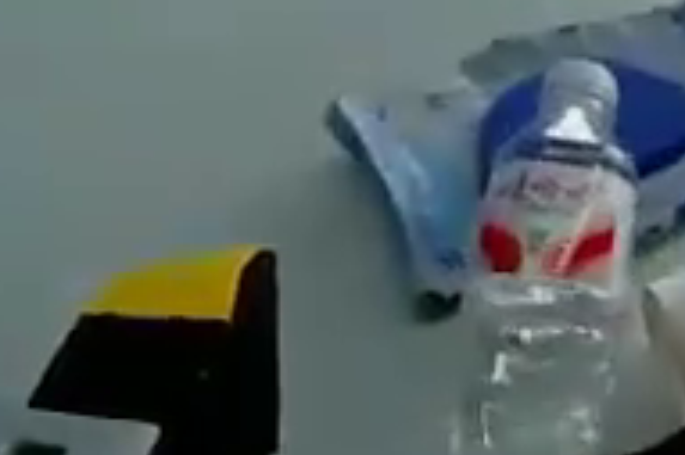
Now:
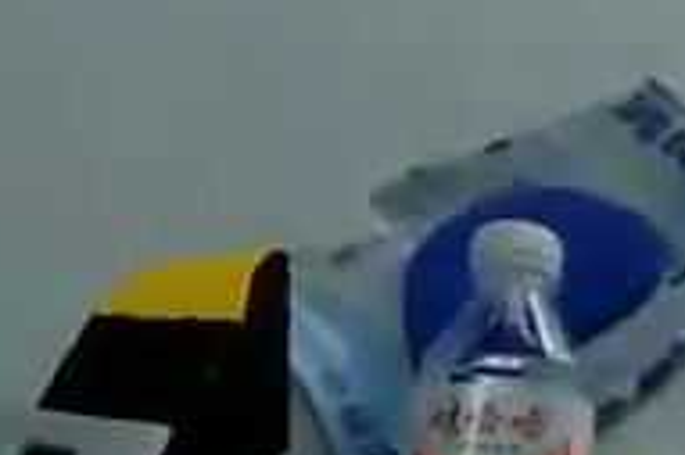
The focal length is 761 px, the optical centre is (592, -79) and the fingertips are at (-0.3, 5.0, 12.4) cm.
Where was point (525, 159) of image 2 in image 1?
[591, 42]
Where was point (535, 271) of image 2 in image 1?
[593, 96]
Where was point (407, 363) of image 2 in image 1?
[477, 192]
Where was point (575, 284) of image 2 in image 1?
[627, 132]
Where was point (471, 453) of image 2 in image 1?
[532, 213]
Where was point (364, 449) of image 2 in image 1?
[434, 250]
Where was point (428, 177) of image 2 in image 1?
[508, 47]
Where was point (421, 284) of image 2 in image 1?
[495, 126]
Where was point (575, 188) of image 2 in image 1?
[632, 65]
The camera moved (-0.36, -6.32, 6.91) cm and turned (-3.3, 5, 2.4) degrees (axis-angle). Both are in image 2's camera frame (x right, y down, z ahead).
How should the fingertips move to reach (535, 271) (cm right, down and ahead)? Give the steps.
In image 1: (593, 96)
Lens distortion: too large to triangulate
Estimated depth ~ 23.6 cm
Right of the camera ~ -1.9 cm
Down from the camera ~ 11.8 cm
From the fingertips = (right, down, depth) - fingertips = (-1.9, 11.8, 23.6) - (-0.3, 5.0, 12.4) = (-1.6, 6.8, 11.2) cm
Between the fingers? no
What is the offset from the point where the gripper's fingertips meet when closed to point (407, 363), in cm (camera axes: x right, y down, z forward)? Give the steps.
In image 1: (477, 192)
Lens distortion: too large to triangulate
Estimated depth ~ 23.9 cm
Right of the camera ~ -6.8 cm
Down from the camera ~ 16.3 cm
From the fingertips = (right, down, depth) - fingertips = (-6.8, 16.3, 23.9) - (-0.3, 5.0, 12.4) = (-6.5, 11.3, 11.5) cm
Between the fingers? no
